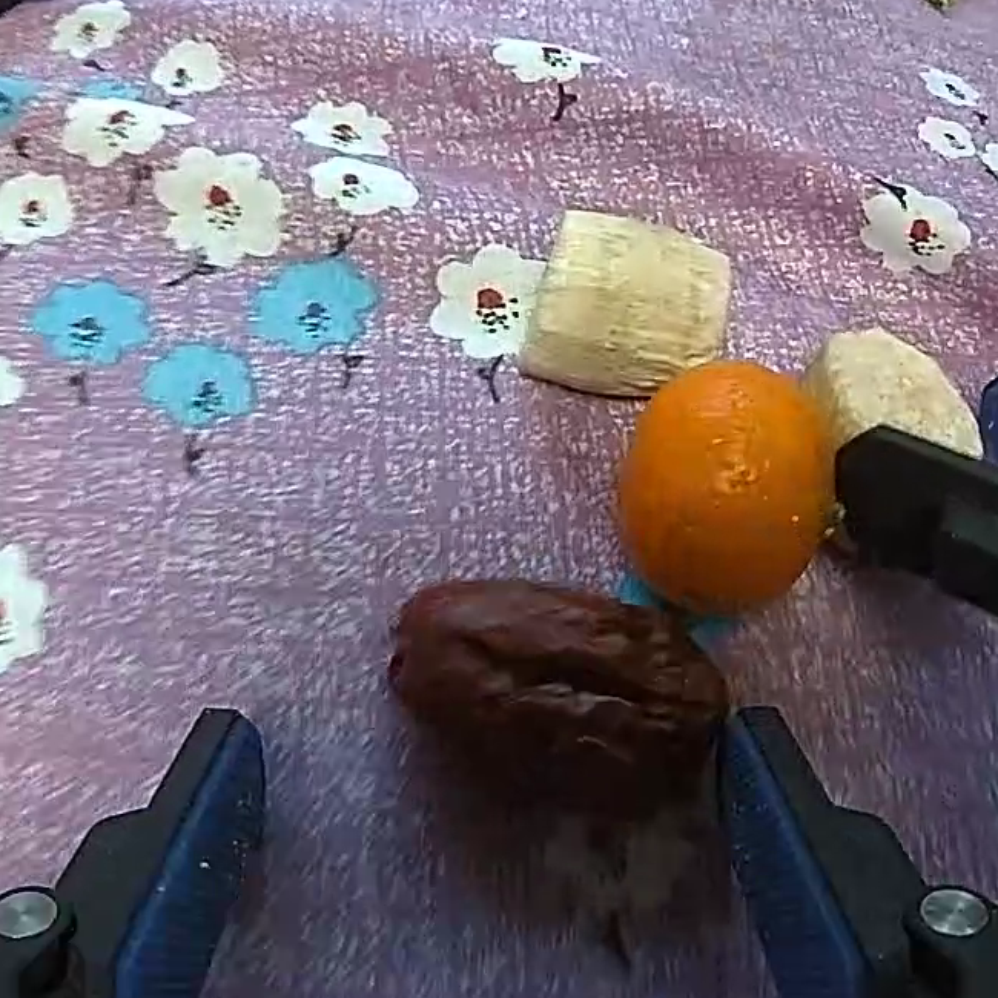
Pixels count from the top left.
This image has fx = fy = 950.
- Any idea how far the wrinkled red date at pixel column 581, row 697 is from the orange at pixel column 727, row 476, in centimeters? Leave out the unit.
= 3.5
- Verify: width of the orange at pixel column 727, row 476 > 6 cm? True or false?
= false
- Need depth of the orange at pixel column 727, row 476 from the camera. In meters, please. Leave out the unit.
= 0.122
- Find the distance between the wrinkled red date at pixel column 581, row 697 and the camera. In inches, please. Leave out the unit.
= 4.5
